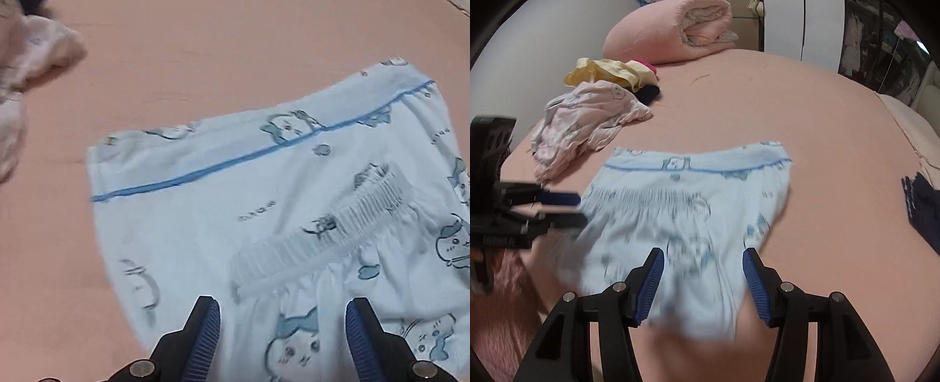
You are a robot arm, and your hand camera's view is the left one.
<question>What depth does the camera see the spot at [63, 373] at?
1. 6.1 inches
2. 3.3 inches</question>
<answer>1.</answer>
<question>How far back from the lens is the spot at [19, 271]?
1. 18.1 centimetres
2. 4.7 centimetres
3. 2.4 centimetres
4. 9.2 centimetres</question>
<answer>1.</answer>
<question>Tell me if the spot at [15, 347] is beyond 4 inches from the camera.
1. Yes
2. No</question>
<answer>1.</answer>
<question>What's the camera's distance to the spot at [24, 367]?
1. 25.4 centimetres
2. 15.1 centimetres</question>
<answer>2.</answer>
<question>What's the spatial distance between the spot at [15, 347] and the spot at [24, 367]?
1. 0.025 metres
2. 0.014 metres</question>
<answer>2.</answer>
